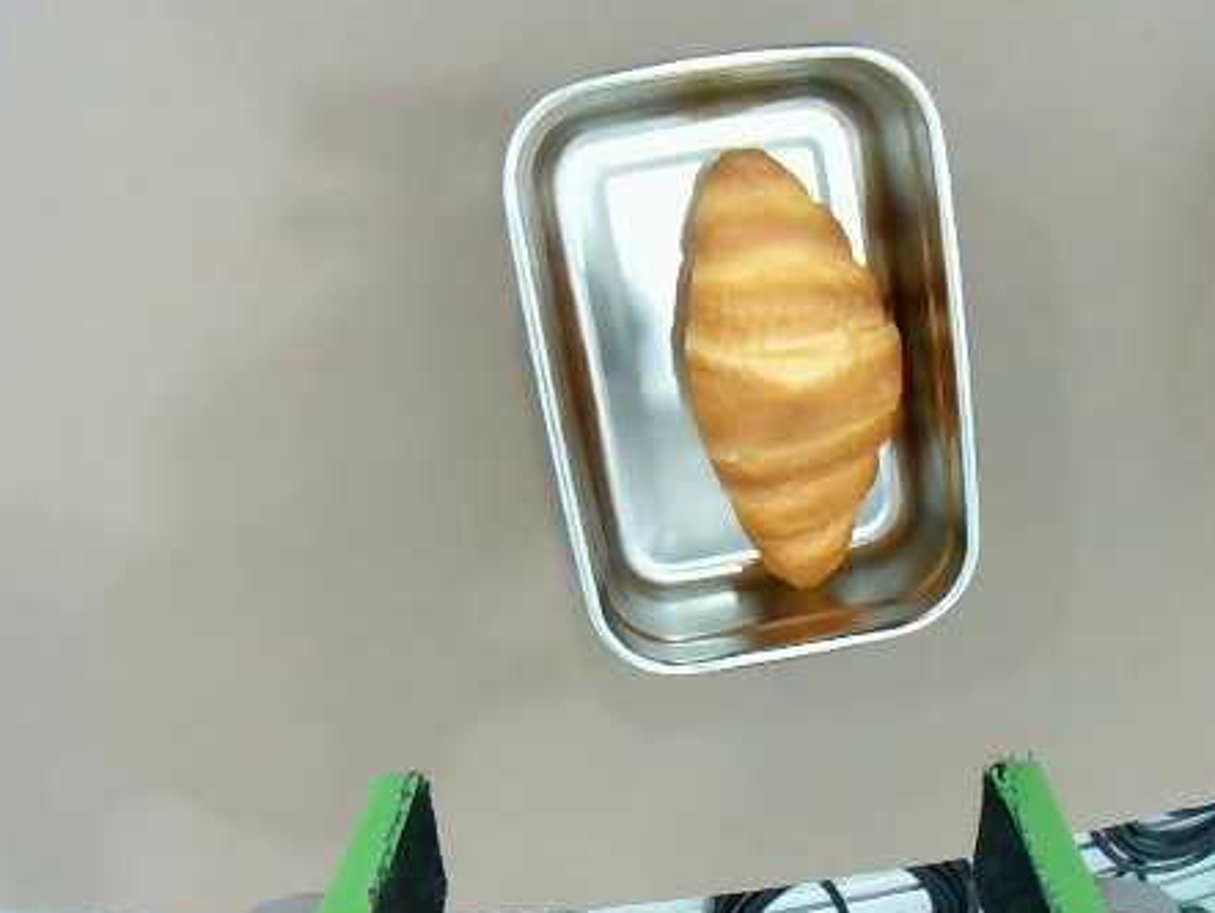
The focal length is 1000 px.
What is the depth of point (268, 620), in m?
0.360
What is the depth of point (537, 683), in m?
0.377
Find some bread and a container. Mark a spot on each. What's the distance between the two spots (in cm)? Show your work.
Bread: pixel (790, 336), depth ≈ 29.1 cm
Container: pixel (606, 158), depth ≈ 31.4 cm
Gap in the image plane ≈ 8.6 cm
Depth gap = 31.4 - 29.1 = 2.3 cm
Straight-line distance = √(gap in the image plane² + depth gap²) = √(8.6² + 2.3²) = 8.9 cm
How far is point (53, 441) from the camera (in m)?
0.330
